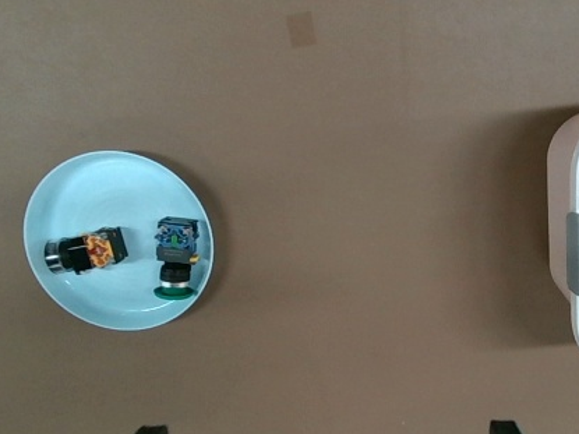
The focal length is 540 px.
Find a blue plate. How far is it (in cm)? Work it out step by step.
Location: (101, 189)
Edges: (50, 172), (186, 308)
Apparent span = √((186 − 50)² + (308 − 172)²) = 192 px
Physical span ≈ 18.5 cm
Distance = focal length × physical span / apparent span = 540 × 18.5 / 192 = 52.0 cm
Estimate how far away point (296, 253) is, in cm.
55.9
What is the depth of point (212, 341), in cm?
57.9
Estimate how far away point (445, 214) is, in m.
0.55
